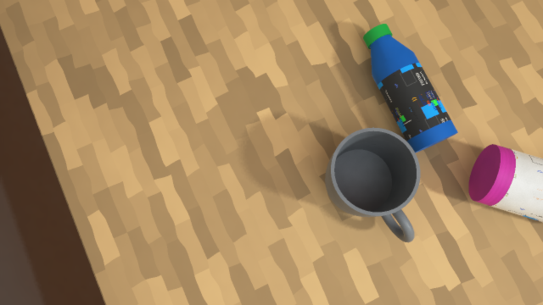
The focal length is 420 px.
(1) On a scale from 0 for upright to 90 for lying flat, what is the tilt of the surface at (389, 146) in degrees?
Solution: Approximately 2 degrees
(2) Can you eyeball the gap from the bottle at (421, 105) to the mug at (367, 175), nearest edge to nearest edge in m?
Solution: Approximately 0.020m
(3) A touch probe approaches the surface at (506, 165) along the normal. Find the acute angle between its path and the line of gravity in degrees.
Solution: Approximately 9 degrees
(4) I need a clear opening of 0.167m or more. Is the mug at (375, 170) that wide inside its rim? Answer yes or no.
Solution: No
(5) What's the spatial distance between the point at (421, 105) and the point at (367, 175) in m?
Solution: Approximately 0.095m
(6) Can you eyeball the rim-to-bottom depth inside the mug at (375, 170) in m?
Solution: Approximately 0.073m
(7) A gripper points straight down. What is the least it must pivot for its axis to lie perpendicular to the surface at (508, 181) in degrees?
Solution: Approximately 19 degrees
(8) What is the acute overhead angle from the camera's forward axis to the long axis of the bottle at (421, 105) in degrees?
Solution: Approximately 22 degrees
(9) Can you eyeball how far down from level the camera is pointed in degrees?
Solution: Approximately 79 degrees
